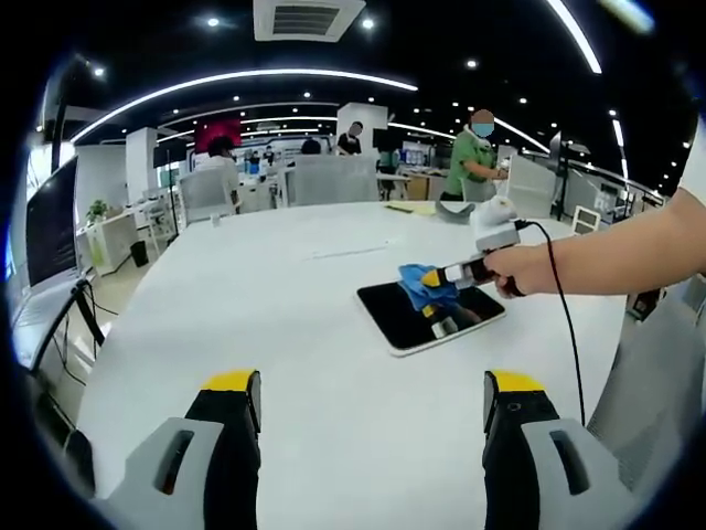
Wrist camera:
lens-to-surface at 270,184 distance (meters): 2.51
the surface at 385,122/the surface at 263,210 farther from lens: surface at 385,122
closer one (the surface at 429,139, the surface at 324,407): surface at 324,407
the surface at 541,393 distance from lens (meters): 0.07
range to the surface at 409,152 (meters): 5.77
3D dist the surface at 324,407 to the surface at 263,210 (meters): 2.71
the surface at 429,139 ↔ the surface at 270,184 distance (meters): 4.93
